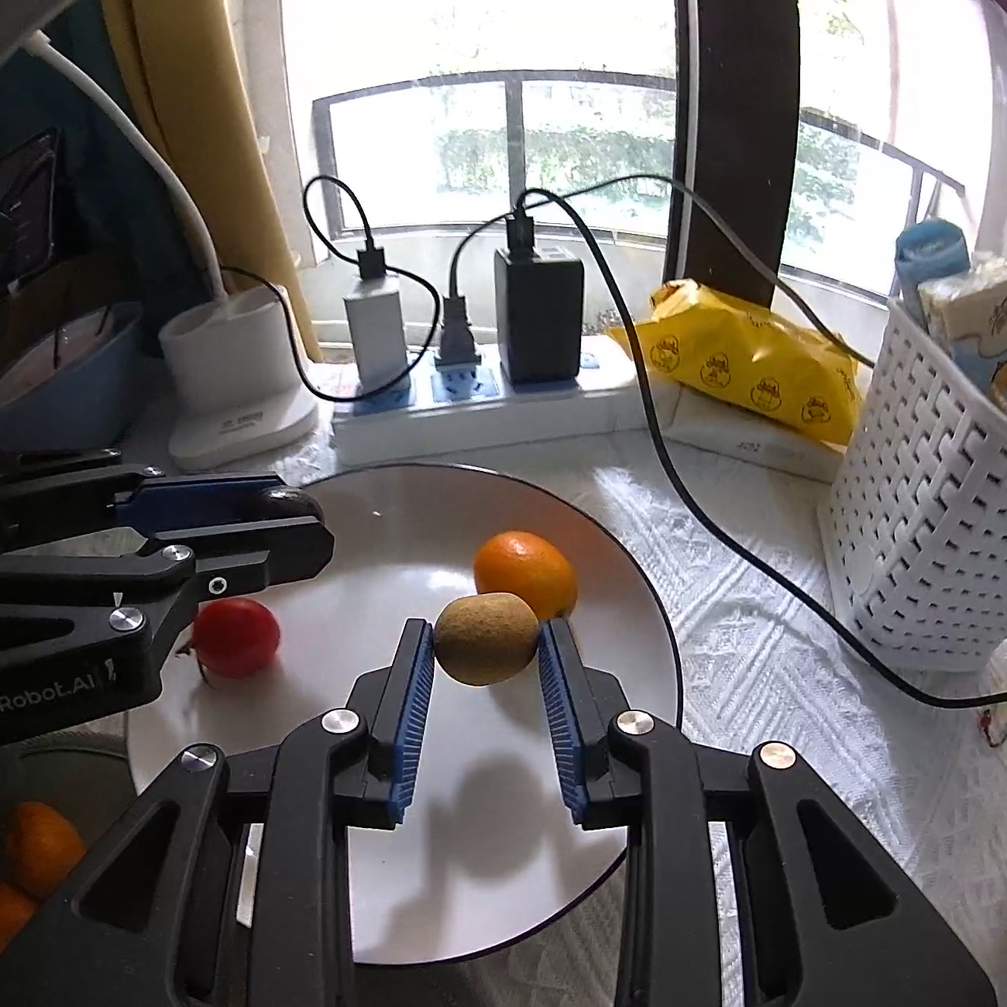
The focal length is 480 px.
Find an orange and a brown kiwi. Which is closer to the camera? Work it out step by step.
Orange: at (527, 570), depth ≈ 14.6 cm
Brown kiwi: at (486, 637), depth ≈ 11.1 cm
Depths: 11.1 < 14.6
Closer to the camera: brown kiwi
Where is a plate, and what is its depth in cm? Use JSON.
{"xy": [376, 868], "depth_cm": 10.2}
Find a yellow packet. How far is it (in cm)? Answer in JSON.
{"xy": [747, 372], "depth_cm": 20.1}
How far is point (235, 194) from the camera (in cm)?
22.1
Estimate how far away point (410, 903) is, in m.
0.092
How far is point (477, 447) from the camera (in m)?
0.244
